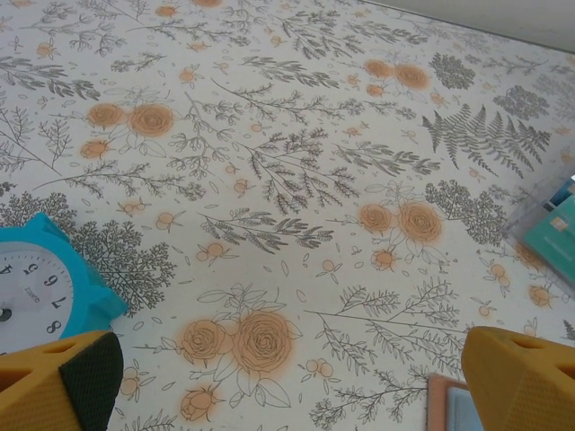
tool tip to the teal alarm clock at (x=55, y=296) along axis - 10.5 centimeters
end effector lateral offset to the teal alarm clock at (x=55, y=296) - 14.6 centimeters left
